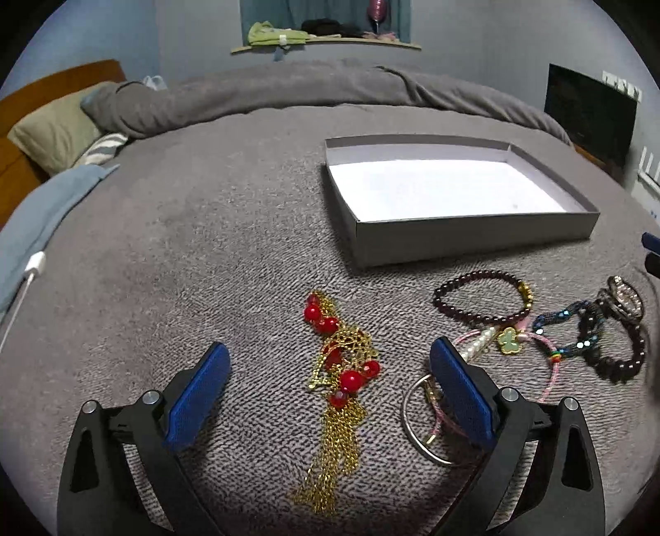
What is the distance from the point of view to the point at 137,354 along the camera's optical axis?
123mm

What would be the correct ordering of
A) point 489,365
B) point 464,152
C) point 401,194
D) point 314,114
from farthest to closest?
point 314,114, point 464,152, point 401,194, point 489,365

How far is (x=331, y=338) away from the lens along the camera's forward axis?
11.9 centimetres

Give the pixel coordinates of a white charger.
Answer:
(35,264)

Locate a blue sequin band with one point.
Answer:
(561, 316)

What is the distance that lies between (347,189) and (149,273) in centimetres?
20.2

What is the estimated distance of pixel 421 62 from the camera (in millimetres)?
1589

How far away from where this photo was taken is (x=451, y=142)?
0.930 ft

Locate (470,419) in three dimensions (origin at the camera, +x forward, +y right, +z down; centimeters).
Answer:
(6.6, 4.8, 5.0)

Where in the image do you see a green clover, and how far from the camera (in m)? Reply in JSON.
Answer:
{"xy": [509, 340], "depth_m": 0.115}

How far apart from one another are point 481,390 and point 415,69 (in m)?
1.428

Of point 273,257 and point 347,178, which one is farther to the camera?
point 347,178

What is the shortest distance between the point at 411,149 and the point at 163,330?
0.326 m

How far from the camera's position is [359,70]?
23.39 inches

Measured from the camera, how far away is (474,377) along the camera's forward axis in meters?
0.076

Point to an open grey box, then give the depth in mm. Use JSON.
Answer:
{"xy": [474, 236], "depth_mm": 152}

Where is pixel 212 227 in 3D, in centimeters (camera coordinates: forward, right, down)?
(21.3, -10.7, -4.1)

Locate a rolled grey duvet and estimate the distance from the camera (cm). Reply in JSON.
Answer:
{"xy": [330, 86], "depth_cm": 57.0}

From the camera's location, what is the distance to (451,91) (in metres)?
0.564

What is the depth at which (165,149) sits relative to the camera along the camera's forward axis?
0.448 m

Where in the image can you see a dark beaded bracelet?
[482, 299]

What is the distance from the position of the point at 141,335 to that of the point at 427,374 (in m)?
0.176

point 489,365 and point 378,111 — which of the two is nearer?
point 489,365
